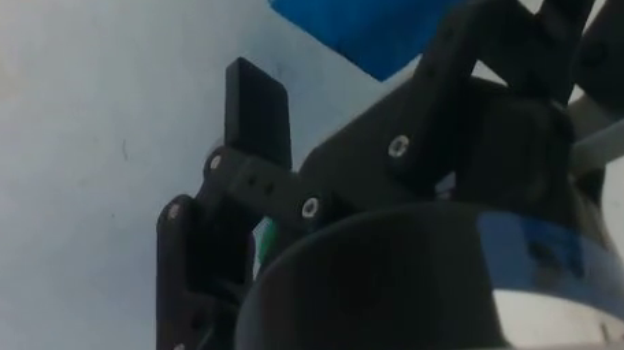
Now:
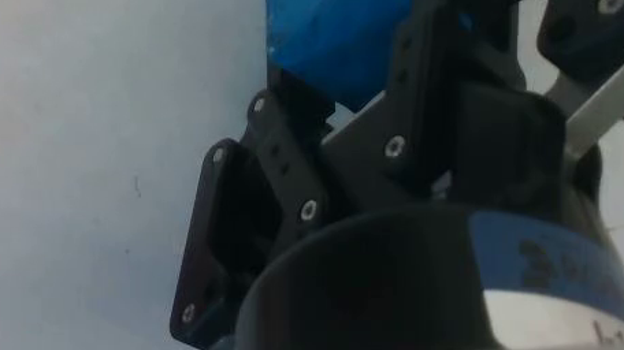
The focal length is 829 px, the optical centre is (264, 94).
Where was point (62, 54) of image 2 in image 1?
[56, 11]
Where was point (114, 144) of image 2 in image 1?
[103, 105]
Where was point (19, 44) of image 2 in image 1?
[15, 0]
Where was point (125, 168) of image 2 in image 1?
[113, 131]
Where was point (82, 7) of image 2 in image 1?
out of view
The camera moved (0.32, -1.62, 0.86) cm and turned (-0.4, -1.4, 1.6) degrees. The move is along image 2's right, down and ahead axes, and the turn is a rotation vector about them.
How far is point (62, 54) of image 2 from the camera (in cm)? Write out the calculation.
In image 1: (56, 11)
Lens distortion: small
Without the rotation = (56, 11) rotated by (0.4, 1.4, -1.6) degrees = (75, 11)
Parallax in y = 11 - 54 = -43 px
Pixels from centre = 11 - 94 = -83 px
Depth = (focal length * move down - pixels from centre * move ahead) / parallax = (829 * (-1.62) - (-83) * 0.86) / (-43) = (-1342.98 - (-71.38)) / (-43) = -1271.6 / (-43) = 29.6 cm
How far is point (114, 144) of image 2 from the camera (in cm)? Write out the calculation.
In image 1: (103, 105)
Lens distortion: small
Without the rotation = (103, 105) rotated by (0.4, 1.4, -1.6) degrees = (124, 103)
Parallax in y = 103 - 144 = -41 px
Pixels from centre = 103 - 94 = 9 px
Depth = (focal length * move down - pixels from centre * move ahead) / parallax = (829 * (-1.62) - 9 * 0.86) / (-41) = (-1342.98 - 7.74) / (-41) = -1350.72 / (-41) = 32.9 cm
